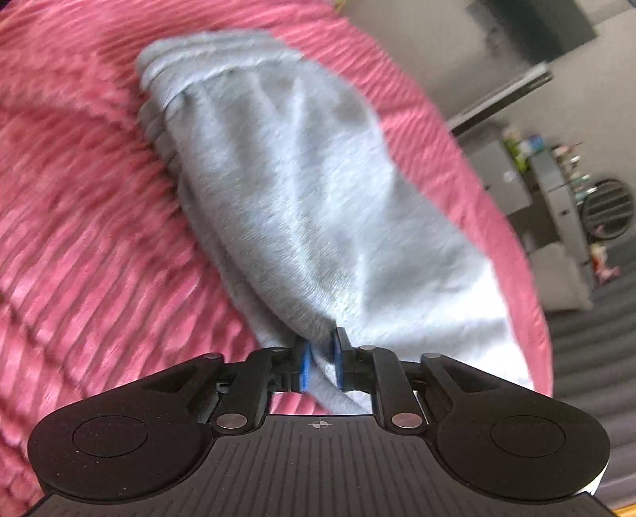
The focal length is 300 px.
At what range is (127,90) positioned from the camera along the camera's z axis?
160 mm

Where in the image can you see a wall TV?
(557, 24)

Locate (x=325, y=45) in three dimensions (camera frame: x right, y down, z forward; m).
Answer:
(0.007, -0.296, 0.325)

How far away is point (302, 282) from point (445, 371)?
3.09 inches

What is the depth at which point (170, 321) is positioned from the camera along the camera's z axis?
147 mm

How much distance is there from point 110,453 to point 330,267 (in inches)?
5.13

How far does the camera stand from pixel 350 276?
0.539 feet

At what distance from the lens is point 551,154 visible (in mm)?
1176

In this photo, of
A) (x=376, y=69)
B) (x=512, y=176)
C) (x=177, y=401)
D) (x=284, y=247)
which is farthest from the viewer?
(x=512, y=176)

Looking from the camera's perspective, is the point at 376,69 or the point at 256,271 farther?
the point at 376,69

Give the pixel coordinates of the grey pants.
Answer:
(301, 207)

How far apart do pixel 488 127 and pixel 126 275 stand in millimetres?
1645

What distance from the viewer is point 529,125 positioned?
126.9cm

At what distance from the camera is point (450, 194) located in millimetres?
404

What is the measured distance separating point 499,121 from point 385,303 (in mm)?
1765

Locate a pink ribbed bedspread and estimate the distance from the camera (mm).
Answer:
(87, 222), 131 mm

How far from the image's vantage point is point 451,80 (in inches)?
54.61

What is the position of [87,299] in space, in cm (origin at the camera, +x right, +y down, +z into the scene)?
(-12.5, 2.0, 12.1)

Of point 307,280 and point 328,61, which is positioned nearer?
point 307,280

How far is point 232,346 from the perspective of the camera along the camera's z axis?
0.166 meters
